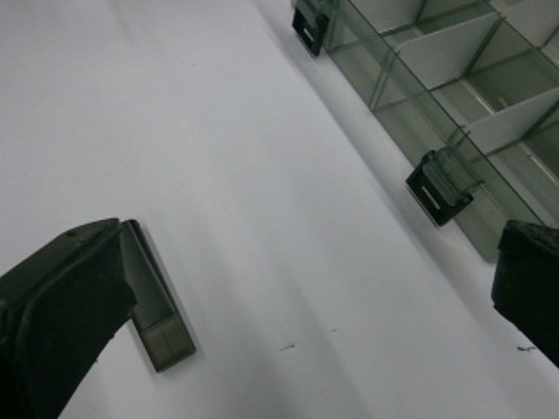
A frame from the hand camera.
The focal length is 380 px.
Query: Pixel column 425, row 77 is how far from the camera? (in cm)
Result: 19.8
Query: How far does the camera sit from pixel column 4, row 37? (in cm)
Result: 21.5
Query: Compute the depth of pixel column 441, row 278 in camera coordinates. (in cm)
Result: 16.6
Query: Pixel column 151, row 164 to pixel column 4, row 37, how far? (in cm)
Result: 12.7
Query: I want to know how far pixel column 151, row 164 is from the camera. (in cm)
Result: 18.3
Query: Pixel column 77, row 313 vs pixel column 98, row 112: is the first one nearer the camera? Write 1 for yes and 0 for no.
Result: 1
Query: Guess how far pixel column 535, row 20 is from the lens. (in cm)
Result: 20.1
